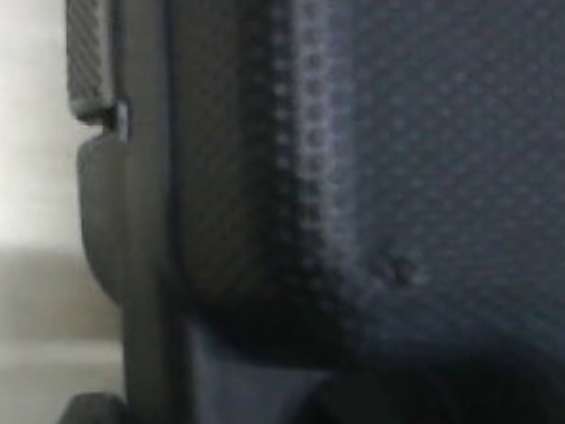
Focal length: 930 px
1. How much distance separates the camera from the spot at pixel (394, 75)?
7.9 cm
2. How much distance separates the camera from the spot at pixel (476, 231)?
8.2 cm
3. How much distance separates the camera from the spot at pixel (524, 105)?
8.3 cm
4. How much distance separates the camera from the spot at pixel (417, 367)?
8.3 cm
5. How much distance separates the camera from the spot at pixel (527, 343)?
8.4 cm
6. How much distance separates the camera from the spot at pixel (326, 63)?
7.7 cm
